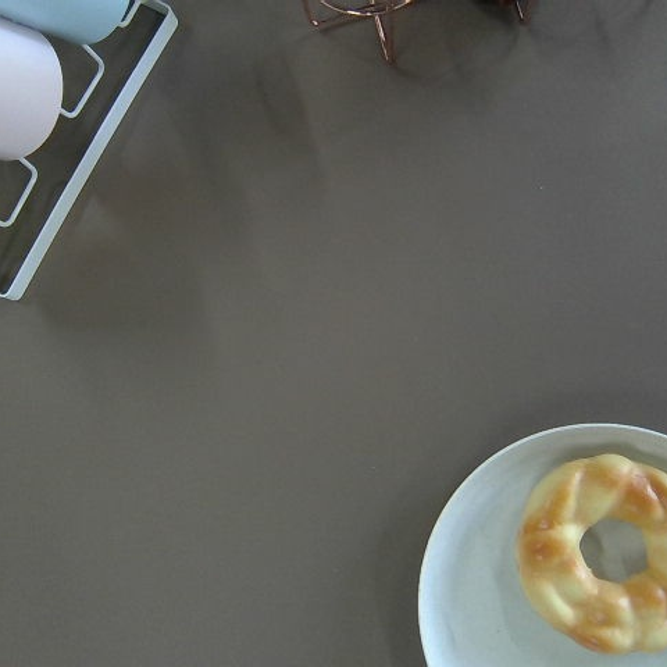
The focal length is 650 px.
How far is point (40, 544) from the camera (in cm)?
41.1
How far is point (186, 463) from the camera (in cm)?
40.6
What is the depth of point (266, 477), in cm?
39.9
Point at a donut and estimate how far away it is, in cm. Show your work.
Pixel: (641, 612)
Edge pixels: (571, 636), (657, 470)
Apparent size = √((657 − 571)² + (636 − 470)²) = 187 px
True size ≈ 10.0 cm
Distance = focal length × true size / apparent size = 650 × 10.0 / 187 = 34.8 cm
